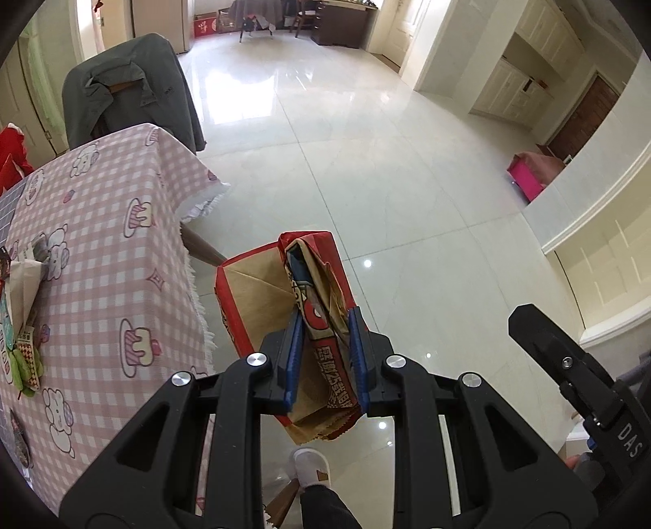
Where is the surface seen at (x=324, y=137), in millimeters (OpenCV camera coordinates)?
(-12, -693, 1432)

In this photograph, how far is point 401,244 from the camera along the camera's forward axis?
1.14 metres

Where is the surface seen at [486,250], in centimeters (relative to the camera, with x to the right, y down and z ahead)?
(91.7, -0.2, 124.0)

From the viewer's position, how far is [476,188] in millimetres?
1500

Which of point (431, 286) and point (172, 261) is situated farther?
point (431, 286)

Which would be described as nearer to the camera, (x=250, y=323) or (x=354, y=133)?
(x=250, y=323)

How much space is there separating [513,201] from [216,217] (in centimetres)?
204.4

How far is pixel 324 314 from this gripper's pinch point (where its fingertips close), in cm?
2.1

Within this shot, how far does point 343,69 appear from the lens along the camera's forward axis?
2110mm

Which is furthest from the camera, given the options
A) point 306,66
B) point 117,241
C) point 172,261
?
point 306,66

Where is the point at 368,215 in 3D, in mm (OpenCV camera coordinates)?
(200, -168, 1191)

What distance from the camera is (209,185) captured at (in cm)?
46.4

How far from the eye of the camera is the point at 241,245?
100.0cm

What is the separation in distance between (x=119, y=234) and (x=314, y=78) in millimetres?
2275

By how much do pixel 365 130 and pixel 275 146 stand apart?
0.64 meters

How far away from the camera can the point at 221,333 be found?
0.82m

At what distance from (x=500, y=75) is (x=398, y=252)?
2598mm

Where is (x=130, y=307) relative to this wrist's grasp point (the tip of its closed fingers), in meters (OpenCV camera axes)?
(-0.181, 0.017, 0.045)

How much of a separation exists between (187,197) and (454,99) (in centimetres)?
315.4

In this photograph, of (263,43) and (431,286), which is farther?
(263,43)

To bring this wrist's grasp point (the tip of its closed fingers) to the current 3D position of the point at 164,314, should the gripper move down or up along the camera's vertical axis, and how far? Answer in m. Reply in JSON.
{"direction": "down", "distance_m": 0.027}

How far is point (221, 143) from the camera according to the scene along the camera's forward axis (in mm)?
1275

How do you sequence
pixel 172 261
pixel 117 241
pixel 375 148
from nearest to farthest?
pixel 117 241
pixel 172 261
pixel 375 148

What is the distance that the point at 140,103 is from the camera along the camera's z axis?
0.61 metres

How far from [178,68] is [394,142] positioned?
1.37 meters

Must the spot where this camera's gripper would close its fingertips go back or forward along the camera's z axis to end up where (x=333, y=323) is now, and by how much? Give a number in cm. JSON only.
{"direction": "back", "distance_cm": 2.1}

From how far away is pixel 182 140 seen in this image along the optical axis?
803mm
